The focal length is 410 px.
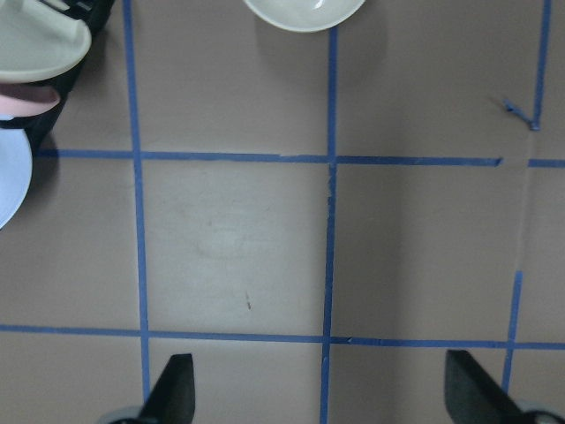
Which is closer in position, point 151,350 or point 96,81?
point 96,81

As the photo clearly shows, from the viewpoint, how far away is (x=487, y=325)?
1.743ft

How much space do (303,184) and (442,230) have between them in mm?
183

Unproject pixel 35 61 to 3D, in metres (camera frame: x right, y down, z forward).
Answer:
(-0.254, -0.156, 0.416)

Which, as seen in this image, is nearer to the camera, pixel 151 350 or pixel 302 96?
pixel 302 96

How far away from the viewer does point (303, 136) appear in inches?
19.56

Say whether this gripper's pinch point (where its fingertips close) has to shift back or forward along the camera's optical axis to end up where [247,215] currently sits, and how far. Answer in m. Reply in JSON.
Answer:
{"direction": "forward", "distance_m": 0.355}

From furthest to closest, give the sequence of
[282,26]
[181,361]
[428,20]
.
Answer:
1. [428,20]
2. [282,26]
3. [181,361]

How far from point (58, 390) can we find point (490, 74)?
69.0 cm

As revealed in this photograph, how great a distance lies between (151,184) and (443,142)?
36.1cm

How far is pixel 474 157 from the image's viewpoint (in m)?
0.495

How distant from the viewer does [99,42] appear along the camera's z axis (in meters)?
0.482

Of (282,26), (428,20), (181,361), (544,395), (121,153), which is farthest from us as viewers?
(544,395)

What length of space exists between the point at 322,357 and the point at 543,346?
0.289 meters

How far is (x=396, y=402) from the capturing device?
0.554 meters

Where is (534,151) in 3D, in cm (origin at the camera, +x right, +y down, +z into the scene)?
(30.0, -7.5, 49.1)

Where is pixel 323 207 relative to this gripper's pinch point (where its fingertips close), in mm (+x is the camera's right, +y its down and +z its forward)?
(36, -66, 350)

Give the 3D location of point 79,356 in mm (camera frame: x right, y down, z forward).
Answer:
(-278, 193, 552)

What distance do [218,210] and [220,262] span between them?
0.068 metres

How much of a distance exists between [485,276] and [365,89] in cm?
28.0

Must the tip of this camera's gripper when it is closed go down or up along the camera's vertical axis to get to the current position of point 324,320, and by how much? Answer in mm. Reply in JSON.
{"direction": "down", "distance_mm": 82}

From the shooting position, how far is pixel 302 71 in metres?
0.484

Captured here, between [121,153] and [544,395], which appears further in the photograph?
[544,395]

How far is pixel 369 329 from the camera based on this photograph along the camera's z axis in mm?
536

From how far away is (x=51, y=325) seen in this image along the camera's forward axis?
0.545 metres

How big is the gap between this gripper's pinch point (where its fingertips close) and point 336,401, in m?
0.445

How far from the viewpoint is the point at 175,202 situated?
51.4 cm
